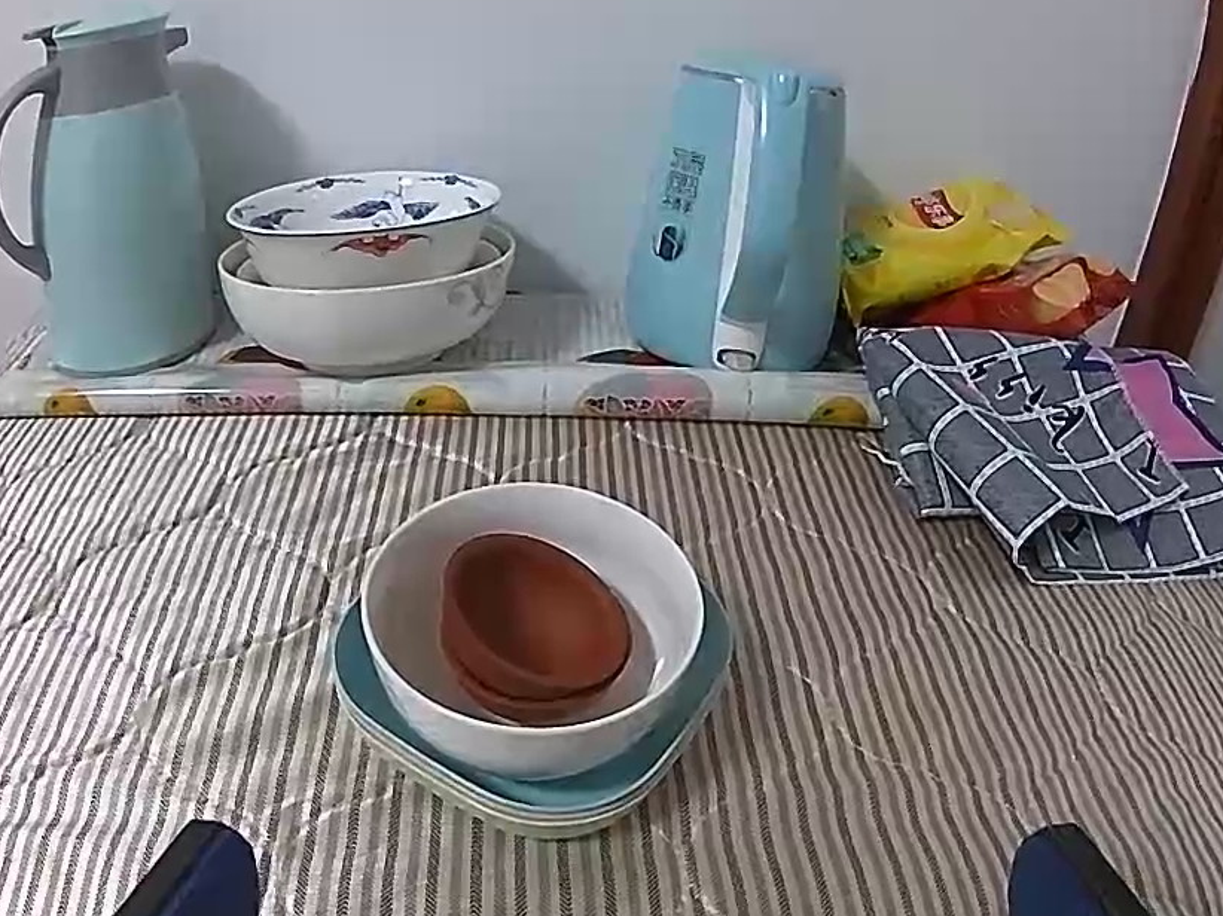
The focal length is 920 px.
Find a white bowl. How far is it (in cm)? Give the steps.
Location: (644, 567)
Opposite edges: (365, 631), (701, 631)
Apparent size = 701 - 365 = 336 px
Physical size ≈ 12.1 cm
Depth = focal length * physical size / apparent size = 920 * 12.1 / 336 = 33.1 cm
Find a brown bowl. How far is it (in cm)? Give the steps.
Location: (537, 635)
Opposite edges: (453, 552), (596, 695)
Apparent size = sqrt((596 - 453)^2 + (695 - 552)^2) = 202 px
Physical size ≈ 7.3 cm
Depth = focal length * physical size / apparent size = 920 * 7.3 / 202 = 33.2 cm
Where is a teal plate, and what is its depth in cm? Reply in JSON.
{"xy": [554, 809], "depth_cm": 30.4}
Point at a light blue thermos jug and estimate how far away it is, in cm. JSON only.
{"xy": [115, 179], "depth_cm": 46.9}
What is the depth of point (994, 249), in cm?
59.4
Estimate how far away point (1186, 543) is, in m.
0.50
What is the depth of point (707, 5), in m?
0.57
